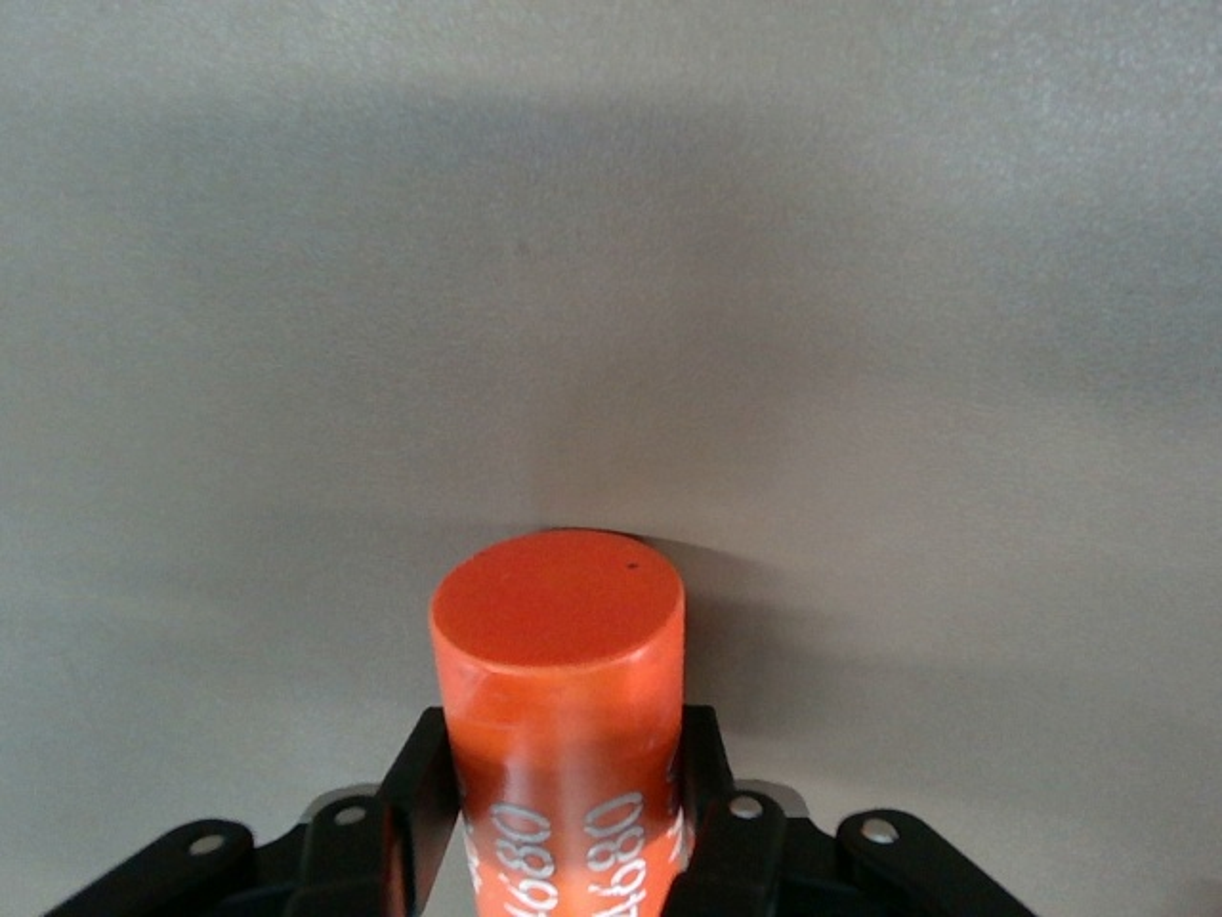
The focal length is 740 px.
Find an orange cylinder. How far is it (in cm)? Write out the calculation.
Position in the image: (558, 625)
Opposite edges: (448, 724), (681, 722)
Span in pixels = √((681 - 448)² + (724 - 722)²) = 233 px
Actual span ≈ 4.1 cm
Depth = focal length · actual span / span in pixels = 740 · 4.1 / 233 = 13.0 cm
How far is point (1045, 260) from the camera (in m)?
0.114
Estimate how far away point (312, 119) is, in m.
0.126
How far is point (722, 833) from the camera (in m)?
0.108
